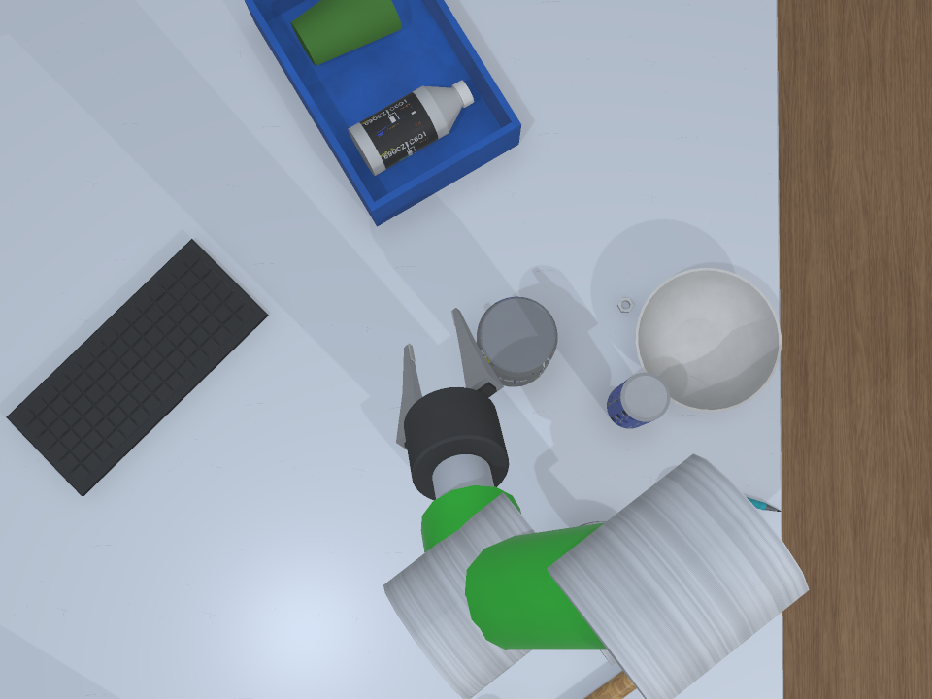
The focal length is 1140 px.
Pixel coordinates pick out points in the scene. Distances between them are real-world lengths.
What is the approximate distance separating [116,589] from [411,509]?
35.3 cm

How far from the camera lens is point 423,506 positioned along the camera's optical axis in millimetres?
1332

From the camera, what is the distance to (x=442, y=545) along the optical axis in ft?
2.619

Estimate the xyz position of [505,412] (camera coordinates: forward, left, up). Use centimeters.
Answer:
(134.5, -4.6, -7.4)

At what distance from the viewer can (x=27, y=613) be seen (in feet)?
4.325

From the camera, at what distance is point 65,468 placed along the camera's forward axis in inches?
52.06

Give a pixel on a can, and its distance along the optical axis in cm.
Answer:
[638, 401], 121.2 cm

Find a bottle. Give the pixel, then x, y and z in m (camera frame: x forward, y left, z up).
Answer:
(409, 124), at (1.323, 0.066, 0.261)

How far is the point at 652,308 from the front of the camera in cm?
132.4

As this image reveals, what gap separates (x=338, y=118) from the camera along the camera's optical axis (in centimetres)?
138.9

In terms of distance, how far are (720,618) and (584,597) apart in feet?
0.237

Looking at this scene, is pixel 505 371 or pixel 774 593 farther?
pixel 505 371

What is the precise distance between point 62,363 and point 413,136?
49.1 centimetres

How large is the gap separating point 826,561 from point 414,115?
50.41 inches

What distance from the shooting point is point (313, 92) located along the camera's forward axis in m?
1.393

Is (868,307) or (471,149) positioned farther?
(868,307)

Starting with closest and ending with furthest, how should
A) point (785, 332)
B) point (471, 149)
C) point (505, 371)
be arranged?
point (505, 371), point (471, 149), point (785, 332)

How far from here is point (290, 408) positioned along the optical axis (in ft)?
4.419

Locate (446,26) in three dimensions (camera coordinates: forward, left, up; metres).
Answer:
(1.360, 0.024, 0.385)
